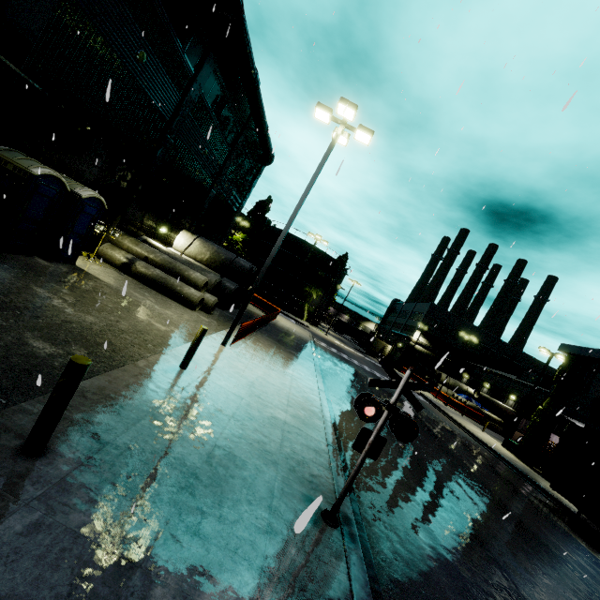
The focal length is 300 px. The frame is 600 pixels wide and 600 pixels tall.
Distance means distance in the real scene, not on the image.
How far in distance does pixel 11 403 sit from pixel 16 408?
35 cm

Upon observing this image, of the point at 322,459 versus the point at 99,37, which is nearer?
the point at 322,459

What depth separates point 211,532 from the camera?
3.65 meters

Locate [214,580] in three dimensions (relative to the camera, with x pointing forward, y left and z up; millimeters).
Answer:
(3135, 896, -2934)

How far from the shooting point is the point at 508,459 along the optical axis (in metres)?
21.9

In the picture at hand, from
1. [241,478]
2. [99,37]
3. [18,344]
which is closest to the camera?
[241,478]

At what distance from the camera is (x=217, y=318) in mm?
16891

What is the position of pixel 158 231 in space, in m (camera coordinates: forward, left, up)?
(20.48, 9.63, 4.71)

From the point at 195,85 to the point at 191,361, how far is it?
618 inches

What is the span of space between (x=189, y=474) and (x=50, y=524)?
1.75 meters

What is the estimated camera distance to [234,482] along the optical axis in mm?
4707

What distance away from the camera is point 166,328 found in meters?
10.5

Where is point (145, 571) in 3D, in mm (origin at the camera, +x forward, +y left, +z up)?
(2889, 1485, -2613)

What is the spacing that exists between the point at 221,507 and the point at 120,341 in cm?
533

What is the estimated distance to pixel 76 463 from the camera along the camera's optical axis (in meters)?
3.59

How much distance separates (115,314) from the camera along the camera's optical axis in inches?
367

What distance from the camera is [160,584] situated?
2850 mm

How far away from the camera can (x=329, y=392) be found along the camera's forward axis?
47.6ft

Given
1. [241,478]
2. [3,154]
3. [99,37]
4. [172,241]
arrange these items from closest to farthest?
1. [241,478]
2. [3,154]
3. [99,37]
4. [172,241]

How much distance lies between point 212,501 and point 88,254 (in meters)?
14.8

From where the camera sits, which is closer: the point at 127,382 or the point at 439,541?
the point at 127,382

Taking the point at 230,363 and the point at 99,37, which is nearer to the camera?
the point at 230,363

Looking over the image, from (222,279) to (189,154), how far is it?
8302mm
